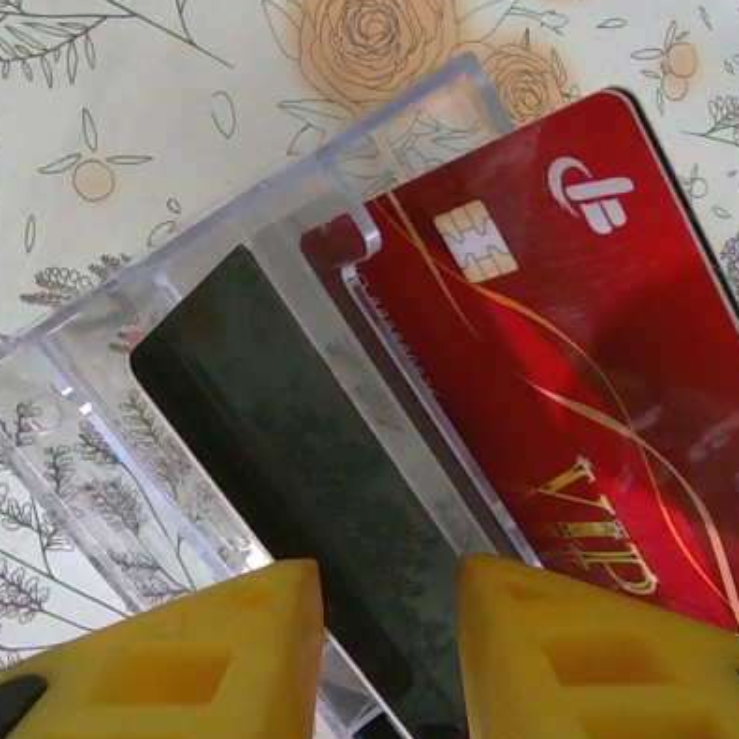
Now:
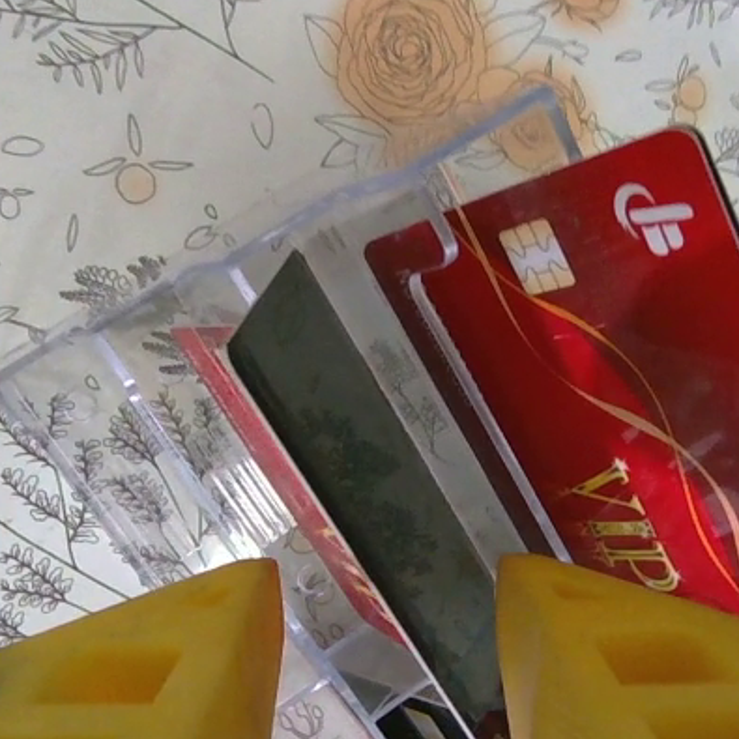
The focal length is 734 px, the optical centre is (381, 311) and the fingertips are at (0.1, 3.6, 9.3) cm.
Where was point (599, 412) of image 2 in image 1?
[558, 407]
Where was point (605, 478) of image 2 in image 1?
[570, 476]
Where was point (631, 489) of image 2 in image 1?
[598, 488]
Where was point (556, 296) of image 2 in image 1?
[500, 283]
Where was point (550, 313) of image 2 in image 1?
[496, 302]
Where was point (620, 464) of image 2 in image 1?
[584, 462]
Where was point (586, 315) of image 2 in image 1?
[533, 303]
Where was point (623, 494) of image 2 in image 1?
[591, 494]
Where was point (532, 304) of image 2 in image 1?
[476, 292]
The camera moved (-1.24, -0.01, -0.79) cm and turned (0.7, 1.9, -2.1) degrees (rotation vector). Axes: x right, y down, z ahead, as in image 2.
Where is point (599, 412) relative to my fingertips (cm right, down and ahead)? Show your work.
Same point in image 1: (558, 407)
Lens distortion: small
Corrected for the turn = (558, 407) rotated by (-0.7, -1.9, 2.1) degrees = (529, 421)
Shift in x = 529 - 599 = -70 px
Pixels from centre = 529 - 381 = 148 px
Depth = (focal length × move right - pixels from centre × move ahead) / shift = (734 × (-1.24) - 148 × (-0.79)) / (-70) = (-910.16 - (-116.92)) / (-70) = -793.24 / (-70) = 11.3 cm
Right of the camera = (x - centre x) × depth / focal length = (599 - 381) × 11.3 / 734 = 3.4 cm
Down from the camera = (y - centre y) × depth / focal length = (412 - 311) × 11.3 / 734 = 1.6 cm
From the fingertips = (right, down, depth) - fingertips = (3.4, 1.6, 11.3) - (0.1, 3.6, 9.3) = (3.3, -2.0, 2.0) cm
Is that point where the fingertips would close? no
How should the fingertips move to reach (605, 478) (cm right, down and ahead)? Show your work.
Same point in image 1: (570, 476)
Lens distortion: small
Corrected for the turn = (570, 476) rotated by (-0.7, -1.9, 2.1) degrees = (538, 490)
Shift in x = 538 - 605 = -67 px
Pixels from centre = 538 - 381 = 157 px
Depth = (focal length × move right - pixels from centre × move ahead) / shift = (734 × (-1.24) - 157 × (-0.79)) / (-67) = (-910.16 - (-124.03)) / (-67) = -786.13 / (-67) = 11.7 cm
Right of the camera = (x - centre x) × depth / focal length = (605 - 381) × 11.7 / 734 = 3.6 cm
Down from the camera = (y - centre y) × depth / focal length = (478 - 311) × 11.7 / 734 = 2.7 cm
From the fingertips = (right, down, depth) - fingertips = (3.6, 2.7, 11.7) - (0.1, 3.6, 9.3) = (3.5, -0.9, 2.4) cm
Is that point where the fingertips would close? no
